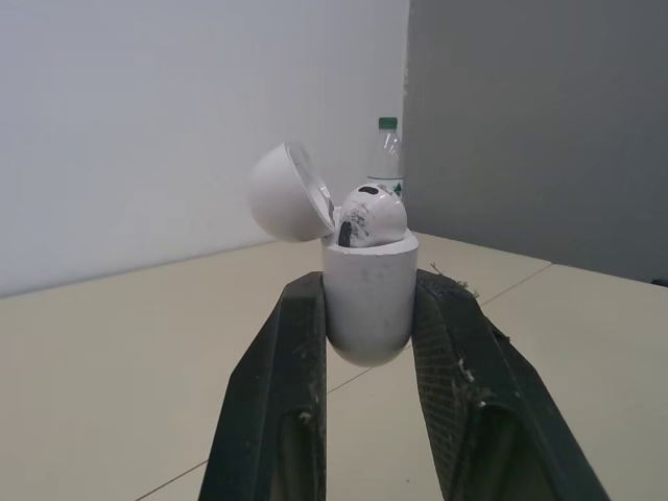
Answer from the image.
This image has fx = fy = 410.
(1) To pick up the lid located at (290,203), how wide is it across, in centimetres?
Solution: 1.6cm
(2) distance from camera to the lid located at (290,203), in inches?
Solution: 3.1in
